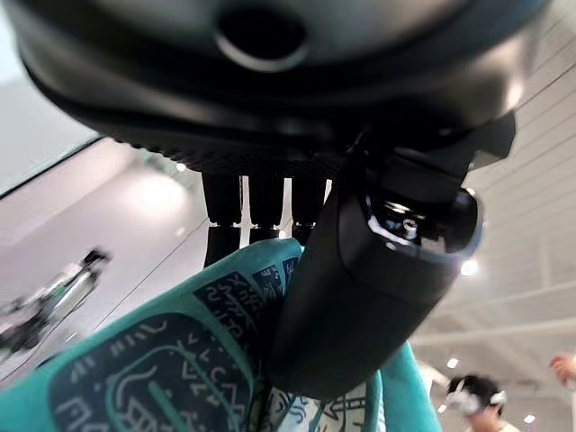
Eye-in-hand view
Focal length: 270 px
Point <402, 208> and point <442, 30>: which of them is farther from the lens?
Point <402, 208>.
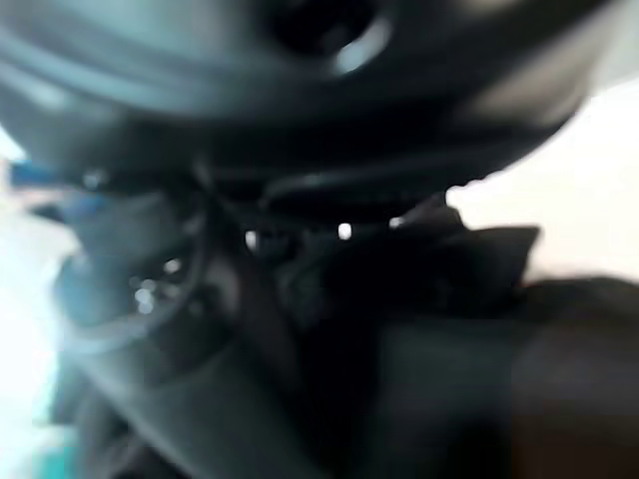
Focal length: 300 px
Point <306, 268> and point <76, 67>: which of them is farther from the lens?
Point <306, 268>.
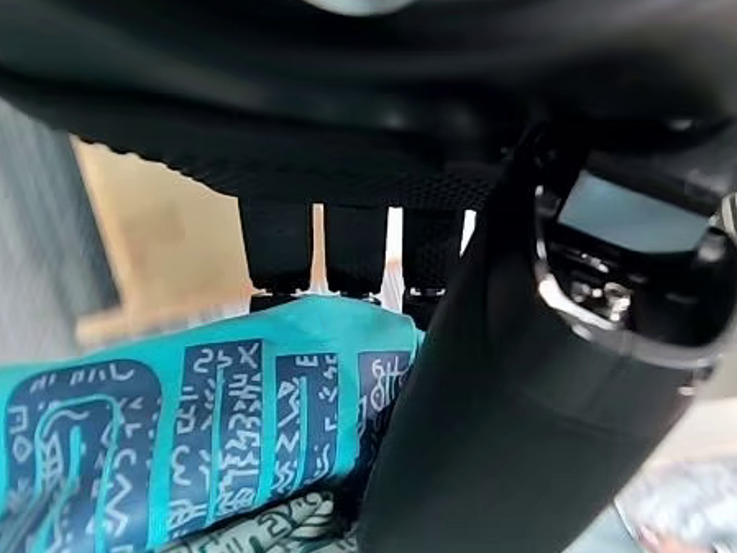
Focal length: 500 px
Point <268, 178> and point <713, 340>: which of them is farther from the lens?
Point <268, 178>.
